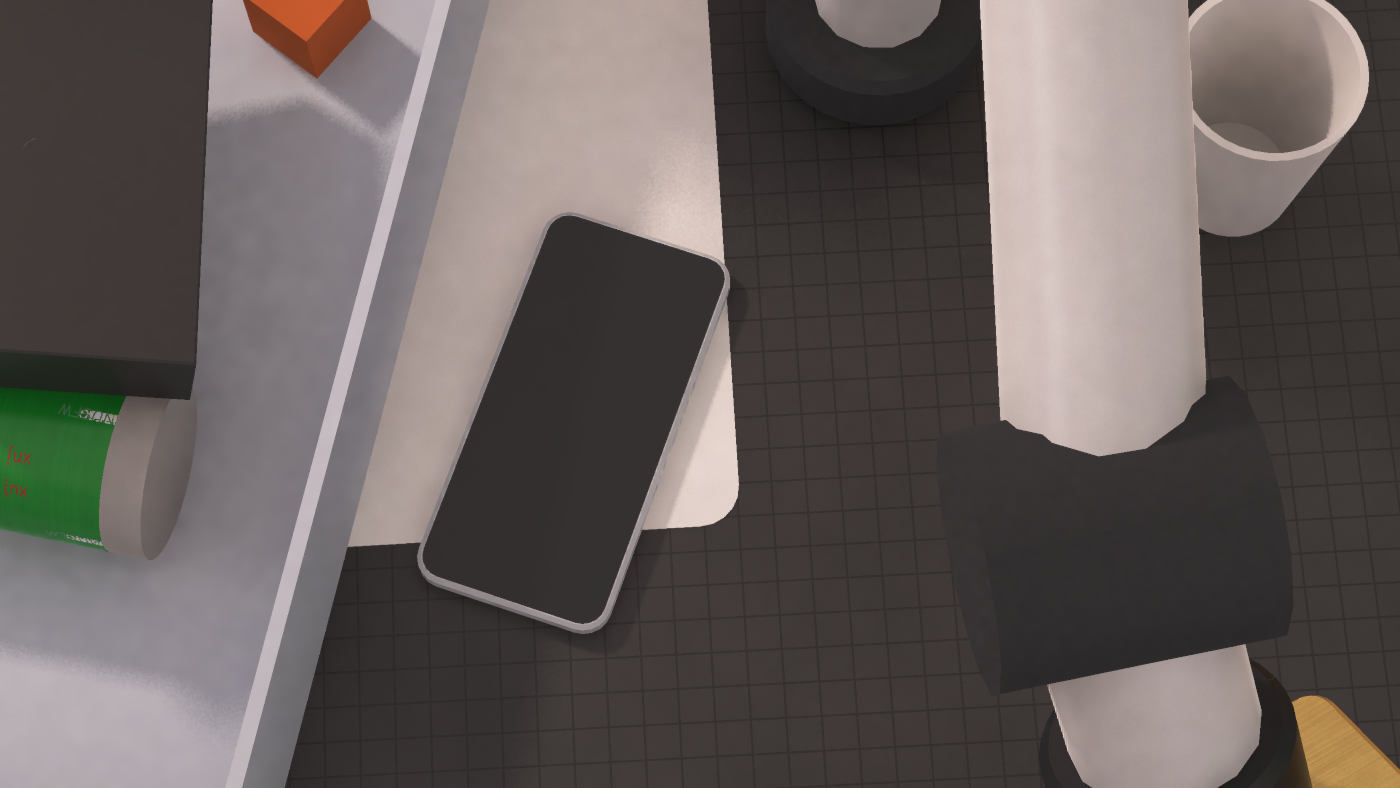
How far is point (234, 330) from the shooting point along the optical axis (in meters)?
1.165

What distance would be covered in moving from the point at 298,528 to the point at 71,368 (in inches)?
3.77

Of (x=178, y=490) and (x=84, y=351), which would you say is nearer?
(x=84, y=351)

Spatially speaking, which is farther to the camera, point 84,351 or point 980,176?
point 980,176

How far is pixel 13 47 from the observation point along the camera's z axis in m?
1.103

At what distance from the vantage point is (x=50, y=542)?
44.82 inches

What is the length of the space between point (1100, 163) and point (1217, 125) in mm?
488

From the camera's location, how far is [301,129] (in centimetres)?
119.2

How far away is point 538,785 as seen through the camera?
1111mm

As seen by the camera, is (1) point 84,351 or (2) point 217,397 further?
(2) point 217,397

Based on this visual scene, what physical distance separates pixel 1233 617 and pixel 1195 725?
43 millimetres

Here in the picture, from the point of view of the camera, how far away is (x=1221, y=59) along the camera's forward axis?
114.5cm

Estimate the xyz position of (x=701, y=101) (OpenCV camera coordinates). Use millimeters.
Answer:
(1, -112, 1198)

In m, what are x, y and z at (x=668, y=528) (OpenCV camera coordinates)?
(-0.012, 0.049, 1.142)

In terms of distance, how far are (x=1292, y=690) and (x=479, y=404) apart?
12.32 inches

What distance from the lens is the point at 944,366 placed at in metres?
1.162

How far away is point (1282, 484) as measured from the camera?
3.758 feet
